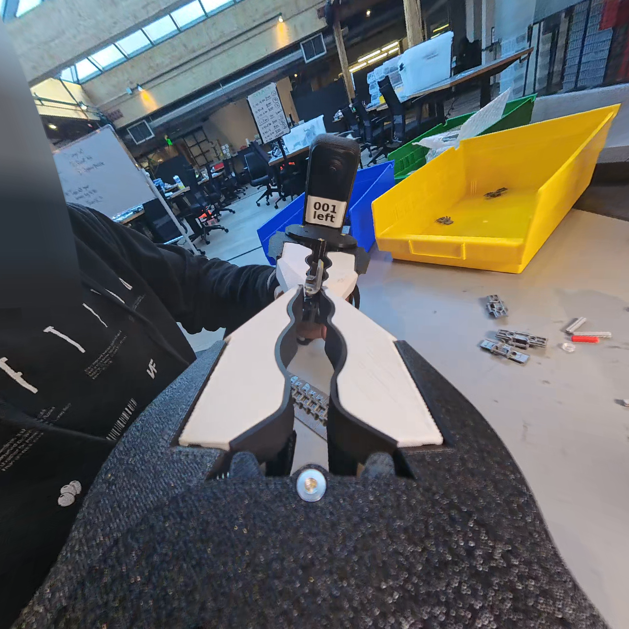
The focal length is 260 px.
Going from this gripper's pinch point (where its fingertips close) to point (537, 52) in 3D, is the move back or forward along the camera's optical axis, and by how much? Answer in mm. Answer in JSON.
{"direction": "forward", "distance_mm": 3691}

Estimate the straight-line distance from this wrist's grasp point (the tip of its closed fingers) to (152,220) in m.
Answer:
3.466

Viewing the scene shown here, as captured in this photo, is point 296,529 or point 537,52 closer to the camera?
point 296,529

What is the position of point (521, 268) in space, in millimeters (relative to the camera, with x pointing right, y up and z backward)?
(249, 56, -318)

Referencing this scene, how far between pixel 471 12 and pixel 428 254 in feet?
22.491

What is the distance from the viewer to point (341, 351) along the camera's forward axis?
0.099 m

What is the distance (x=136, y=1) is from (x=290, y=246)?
5.544 m

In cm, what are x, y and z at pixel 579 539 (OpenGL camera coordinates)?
(14.7, -12.5, -14.7)

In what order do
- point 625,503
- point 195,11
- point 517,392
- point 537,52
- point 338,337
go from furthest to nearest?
point 195,11 → point 537,52 → point 517,392 → point 625,503 → point 338,337

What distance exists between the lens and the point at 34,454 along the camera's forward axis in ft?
0.577

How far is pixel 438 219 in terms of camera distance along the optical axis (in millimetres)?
494

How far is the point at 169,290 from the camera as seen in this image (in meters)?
0.403

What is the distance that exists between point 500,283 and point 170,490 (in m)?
0.378

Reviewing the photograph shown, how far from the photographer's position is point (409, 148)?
69.1 centimetres

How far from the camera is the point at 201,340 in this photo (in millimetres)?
714

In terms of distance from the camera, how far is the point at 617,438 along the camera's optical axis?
174 millimetres

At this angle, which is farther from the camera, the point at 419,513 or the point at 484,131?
the point at 484,131

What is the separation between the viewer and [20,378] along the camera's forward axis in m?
0.190

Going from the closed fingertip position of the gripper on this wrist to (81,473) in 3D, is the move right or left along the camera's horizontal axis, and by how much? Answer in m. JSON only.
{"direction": "left", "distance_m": 0.173}

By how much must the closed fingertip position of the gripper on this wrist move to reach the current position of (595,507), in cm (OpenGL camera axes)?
(16.3, -12.7, -0.1)

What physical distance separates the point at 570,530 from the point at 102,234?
0.496m

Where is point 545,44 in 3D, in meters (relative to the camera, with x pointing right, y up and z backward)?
(3.264, 3.819, -3.726)

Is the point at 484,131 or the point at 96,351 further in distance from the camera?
the point at 484,131

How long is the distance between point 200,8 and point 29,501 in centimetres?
765.7

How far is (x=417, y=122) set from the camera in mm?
2972

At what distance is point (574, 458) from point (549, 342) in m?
0.106

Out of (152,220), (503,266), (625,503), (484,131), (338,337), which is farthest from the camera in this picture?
(152,220)
